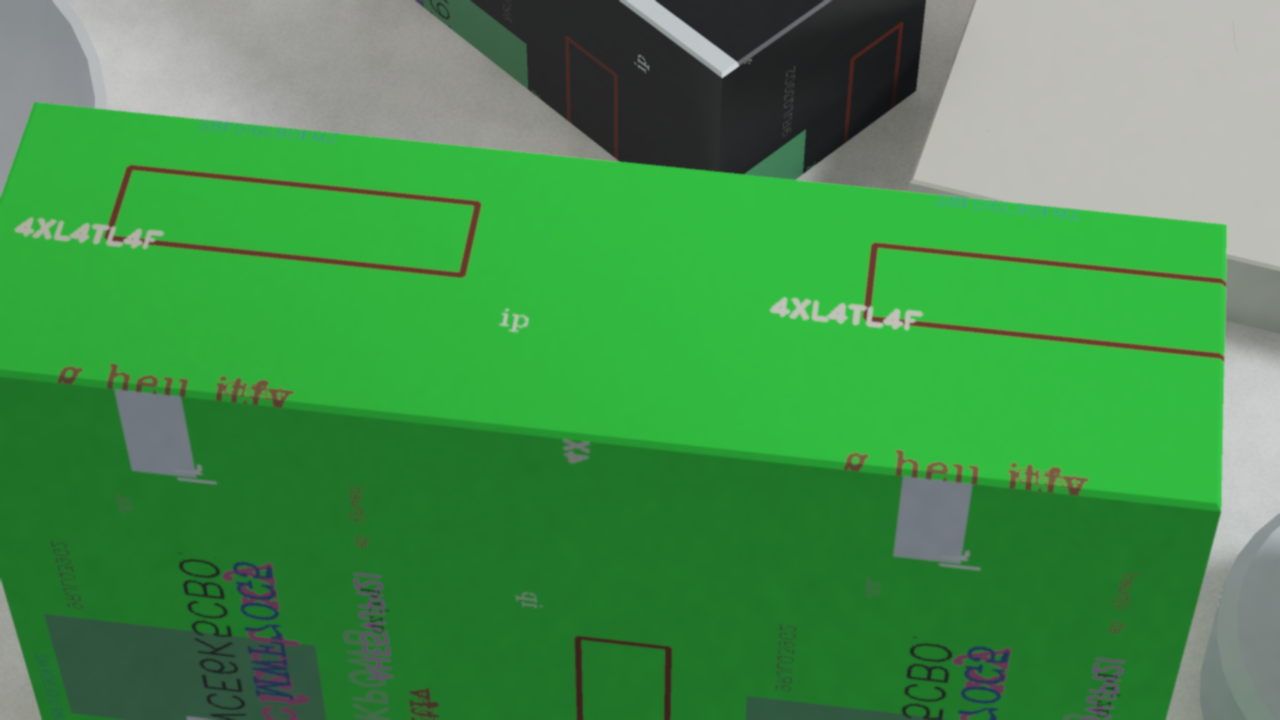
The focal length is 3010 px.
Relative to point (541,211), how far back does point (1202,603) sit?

Relative to the camera, point (1202,603) is deeper than point (541,211) by 27.6 centimetres.

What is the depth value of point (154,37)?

In camera coordinates, point (154,37) has a depth of 86.4 centimetres.

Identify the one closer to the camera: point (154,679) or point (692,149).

The nearer to the camera, of point (154,679) and point (692,149), is point (154,679).

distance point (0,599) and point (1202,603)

In the real scene, point (0,599) and point (1202,603) are separated by 29.7 centimetres, point to point.

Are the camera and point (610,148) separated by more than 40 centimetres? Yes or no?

yes

